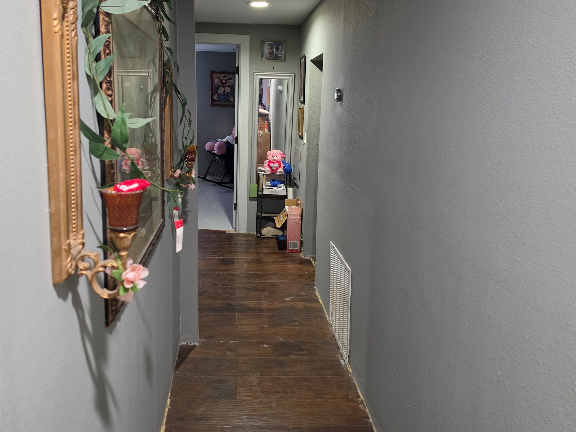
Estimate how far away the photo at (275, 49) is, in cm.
495.9
